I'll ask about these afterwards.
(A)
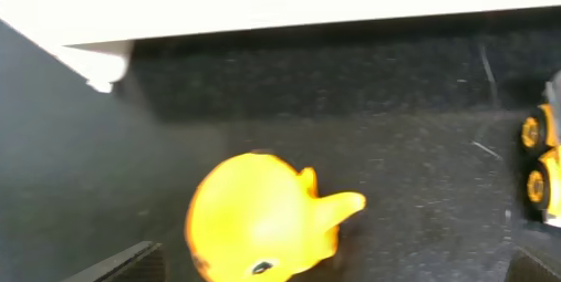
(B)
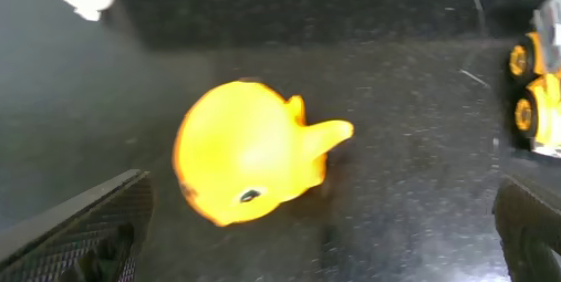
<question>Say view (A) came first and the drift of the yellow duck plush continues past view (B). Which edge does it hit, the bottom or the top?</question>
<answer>the top</answer>
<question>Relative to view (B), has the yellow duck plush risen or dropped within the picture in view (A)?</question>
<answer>dropped</answer>
